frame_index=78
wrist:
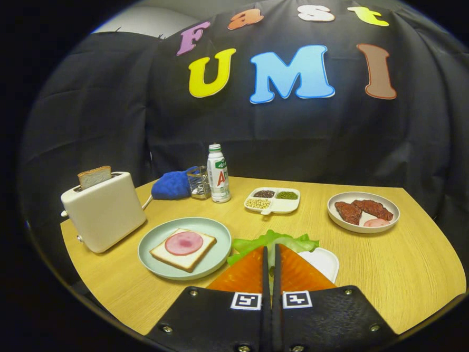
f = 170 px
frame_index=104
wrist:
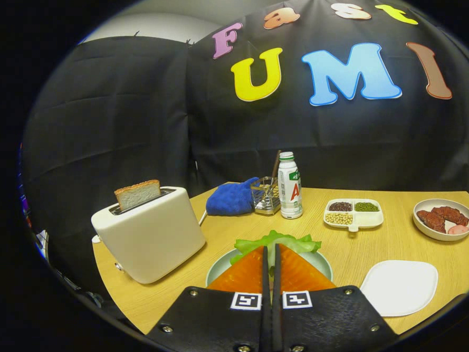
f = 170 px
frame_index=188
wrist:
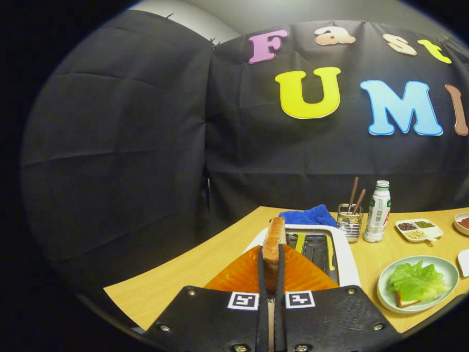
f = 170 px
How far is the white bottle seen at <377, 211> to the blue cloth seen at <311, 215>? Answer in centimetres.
Around 21 cm, point to point.
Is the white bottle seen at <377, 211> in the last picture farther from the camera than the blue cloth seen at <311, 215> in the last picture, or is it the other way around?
The blue cloth is the more distant one.
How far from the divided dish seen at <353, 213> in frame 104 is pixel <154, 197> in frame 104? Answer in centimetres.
About 48 cm apart.
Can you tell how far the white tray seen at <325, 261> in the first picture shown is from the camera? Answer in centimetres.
The depth is 24 cm.
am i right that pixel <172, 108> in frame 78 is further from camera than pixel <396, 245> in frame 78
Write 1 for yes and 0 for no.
1
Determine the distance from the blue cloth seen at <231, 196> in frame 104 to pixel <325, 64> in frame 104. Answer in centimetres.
Around 68 cm, point to point.
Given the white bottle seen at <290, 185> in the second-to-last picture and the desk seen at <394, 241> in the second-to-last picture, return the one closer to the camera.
Closer: the desk
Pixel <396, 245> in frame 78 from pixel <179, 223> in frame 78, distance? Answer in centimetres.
Close to 53 cm.
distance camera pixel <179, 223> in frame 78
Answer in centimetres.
The camera is 43 cm from pixel <179, 223> in frame 78.
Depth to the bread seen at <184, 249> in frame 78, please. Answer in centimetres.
32 cm.
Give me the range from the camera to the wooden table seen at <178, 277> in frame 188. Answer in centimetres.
Around 34 cm.
